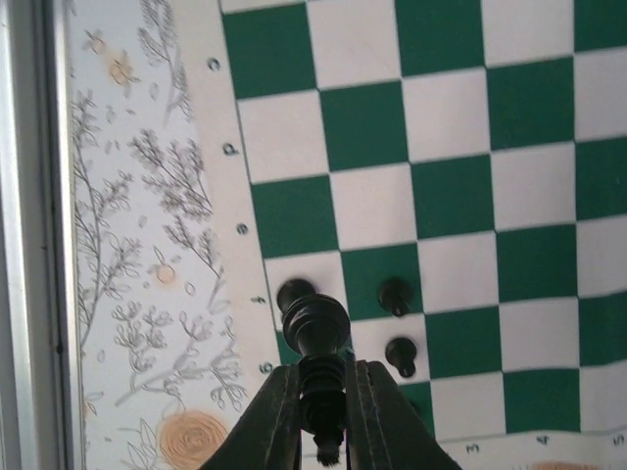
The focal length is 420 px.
Taking depth into account, the surface at [334, 421] and the surface at [361, 47] are 16.3 centimetres apart.
From the viewpoint of this photo, the surface at [32, 299] is 21.4 centimetres away.
The straight-line distance between the surface at [524, 267] and the surface at [143, 110] is 19.4 centimetres.
The z-distance from the camera to the surface at [398, 108] is 18.8 centimetres.
The surface at [361, 47] appears at a camera distance of 18.4 centimetres.
From the viewpoint of this photo, the surface at [233, 198] is 20.0 centimetres away.
The straight-line distance between the surface at [233, 198] and the surface at [32, 299] is 11.7 centimetres.
The estimated depth of the surface at [334, 421] from the camera is 6.6 centimetres.
